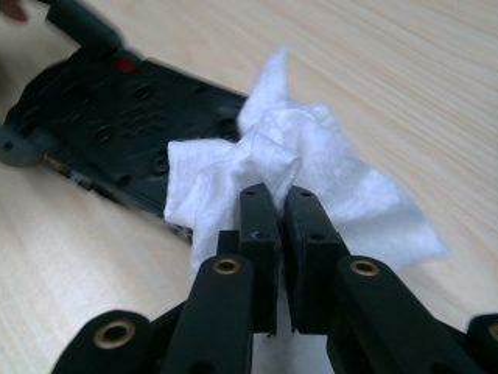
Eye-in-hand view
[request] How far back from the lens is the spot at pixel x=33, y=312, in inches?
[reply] 5.2
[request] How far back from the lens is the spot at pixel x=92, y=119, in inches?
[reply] 5.7
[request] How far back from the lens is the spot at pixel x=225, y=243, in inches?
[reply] 3.2
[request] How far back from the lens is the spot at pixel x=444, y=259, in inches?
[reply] 5.7
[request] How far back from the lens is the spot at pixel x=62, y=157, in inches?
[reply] 5.4
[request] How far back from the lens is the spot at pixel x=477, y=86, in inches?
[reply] 7.9
